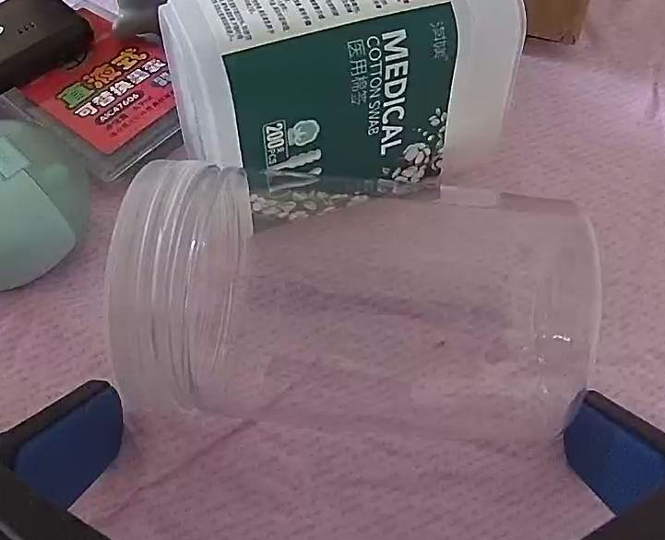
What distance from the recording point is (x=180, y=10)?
0.145 meters

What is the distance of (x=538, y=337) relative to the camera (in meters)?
0.133

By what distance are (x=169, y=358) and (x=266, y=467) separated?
0.111 ft

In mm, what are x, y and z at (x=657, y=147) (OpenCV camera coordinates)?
(106, -39, 205)

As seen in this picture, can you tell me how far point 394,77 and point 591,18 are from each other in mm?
143

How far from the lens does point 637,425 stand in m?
0.108

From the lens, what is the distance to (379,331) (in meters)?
0.136

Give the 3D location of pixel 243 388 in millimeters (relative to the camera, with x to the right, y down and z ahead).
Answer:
(-18, 24, 138)

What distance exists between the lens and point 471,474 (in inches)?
5.67

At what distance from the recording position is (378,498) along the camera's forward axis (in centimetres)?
14.1

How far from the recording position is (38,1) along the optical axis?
0.224 m

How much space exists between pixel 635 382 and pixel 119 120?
16.2cm

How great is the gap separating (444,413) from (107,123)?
130 millimetres

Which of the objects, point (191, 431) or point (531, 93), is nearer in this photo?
point (191, 431)

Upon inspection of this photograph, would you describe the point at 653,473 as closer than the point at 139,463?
Yes

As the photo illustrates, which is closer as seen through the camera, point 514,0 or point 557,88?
point 514,0

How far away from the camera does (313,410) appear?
145 mm
